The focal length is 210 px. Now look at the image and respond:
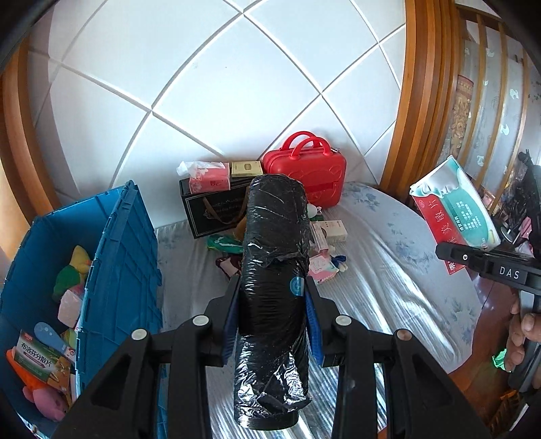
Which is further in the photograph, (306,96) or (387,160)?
(387,160)

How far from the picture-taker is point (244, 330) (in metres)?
0.097

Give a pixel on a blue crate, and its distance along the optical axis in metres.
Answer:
(125, 270), 0.292 metres

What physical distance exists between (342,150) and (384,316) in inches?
28.22

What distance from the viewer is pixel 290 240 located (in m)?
0.114

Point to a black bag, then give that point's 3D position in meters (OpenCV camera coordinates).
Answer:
(216, 209), at (-0.170, -0.061, 0.648)

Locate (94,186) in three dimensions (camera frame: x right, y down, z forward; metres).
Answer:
(-0.619, -0.150, 0.526)

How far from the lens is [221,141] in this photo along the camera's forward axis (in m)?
0.647

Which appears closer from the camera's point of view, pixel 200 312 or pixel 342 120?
pixel 200 312

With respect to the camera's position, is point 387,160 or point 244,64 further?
point 387,160

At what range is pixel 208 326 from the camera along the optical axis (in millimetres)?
75

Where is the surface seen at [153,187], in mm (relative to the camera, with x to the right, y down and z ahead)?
(-412, -146, 642)

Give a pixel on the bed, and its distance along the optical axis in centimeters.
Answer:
(389, 270), 58.8 centimeters

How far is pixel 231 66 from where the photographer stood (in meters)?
0.485

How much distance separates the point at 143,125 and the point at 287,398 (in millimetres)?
708

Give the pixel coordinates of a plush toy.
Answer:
(72,270)

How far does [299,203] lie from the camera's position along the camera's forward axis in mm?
128

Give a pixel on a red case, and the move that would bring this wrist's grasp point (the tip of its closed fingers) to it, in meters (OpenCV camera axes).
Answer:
(311,176), offset (0.138, -0.210, 0.537)

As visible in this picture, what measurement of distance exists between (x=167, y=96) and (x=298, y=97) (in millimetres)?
446

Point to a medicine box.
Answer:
(40,355)

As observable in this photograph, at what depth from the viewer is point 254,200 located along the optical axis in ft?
0.410

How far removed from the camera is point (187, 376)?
50mm

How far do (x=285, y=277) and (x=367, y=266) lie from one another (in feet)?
1.938
